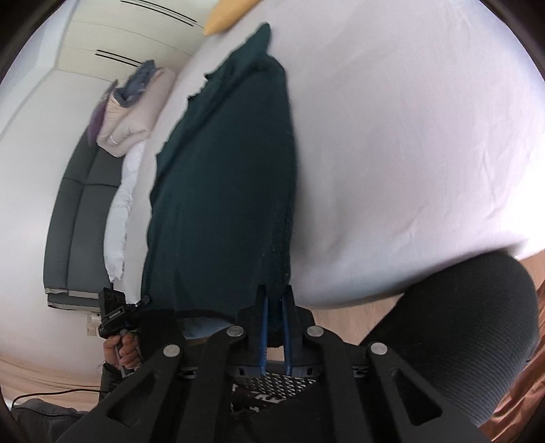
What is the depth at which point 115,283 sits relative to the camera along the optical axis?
108.5 centimetres

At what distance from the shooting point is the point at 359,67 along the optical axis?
12.3 centimetres

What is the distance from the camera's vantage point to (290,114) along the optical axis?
6.92 inches

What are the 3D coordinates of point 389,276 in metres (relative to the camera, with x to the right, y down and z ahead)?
(0.071, 0.026, 0.113)

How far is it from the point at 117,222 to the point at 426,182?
1444mm

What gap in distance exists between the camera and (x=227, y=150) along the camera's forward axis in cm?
25.0

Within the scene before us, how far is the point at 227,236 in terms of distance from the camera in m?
0.225

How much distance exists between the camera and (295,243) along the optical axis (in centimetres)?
15.3

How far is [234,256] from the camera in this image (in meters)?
0.214

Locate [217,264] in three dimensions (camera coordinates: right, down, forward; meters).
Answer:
(-0.064, 0.036, 0.235)

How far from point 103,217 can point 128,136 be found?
2.198 ft

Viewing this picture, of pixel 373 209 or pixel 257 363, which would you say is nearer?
pixel 257 363

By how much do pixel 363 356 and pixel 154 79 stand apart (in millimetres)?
1817

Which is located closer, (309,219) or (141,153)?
(309,219)

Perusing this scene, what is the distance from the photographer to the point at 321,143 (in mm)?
146

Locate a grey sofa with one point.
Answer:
[78, 211]

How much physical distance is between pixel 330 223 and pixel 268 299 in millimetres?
64

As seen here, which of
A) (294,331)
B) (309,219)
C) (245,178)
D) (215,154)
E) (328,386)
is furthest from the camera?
(215,154)

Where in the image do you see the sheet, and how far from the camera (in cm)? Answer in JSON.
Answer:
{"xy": [408, 136], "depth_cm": 9.6}
